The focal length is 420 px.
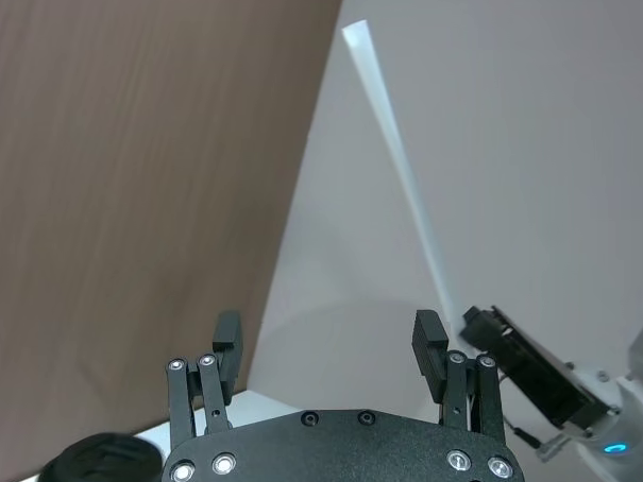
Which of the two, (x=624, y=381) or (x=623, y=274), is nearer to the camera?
(x=624, y=381)

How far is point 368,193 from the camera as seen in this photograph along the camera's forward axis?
31.89 inches

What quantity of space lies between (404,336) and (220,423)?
2.173 ft

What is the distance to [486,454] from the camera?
0.127m

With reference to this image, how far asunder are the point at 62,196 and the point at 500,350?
0.394m

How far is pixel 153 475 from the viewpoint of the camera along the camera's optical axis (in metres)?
0.292

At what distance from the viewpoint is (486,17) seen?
76.6 cm

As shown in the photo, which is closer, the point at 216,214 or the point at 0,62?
the point at 0,62

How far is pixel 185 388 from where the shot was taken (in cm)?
15.0

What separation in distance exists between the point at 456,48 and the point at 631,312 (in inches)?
21.28

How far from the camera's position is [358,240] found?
0.808m

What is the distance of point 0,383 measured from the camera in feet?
1.217

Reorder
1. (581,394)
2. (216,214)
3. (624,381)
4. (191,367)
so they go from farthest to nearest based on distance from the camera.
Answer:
(216,214) → (624,381) → (581,394) → (191,367)

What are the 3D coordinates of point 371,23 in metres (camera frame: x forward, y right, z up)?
(0.839, 0.101, 0.439)

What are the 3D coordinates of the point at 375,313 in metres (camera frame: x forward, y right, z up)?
(0.787, 0.101, -0.136)

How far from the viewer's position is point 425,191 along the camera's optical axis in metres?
0.777

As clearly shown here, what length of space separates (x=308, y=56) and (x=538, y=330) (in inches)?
25.18
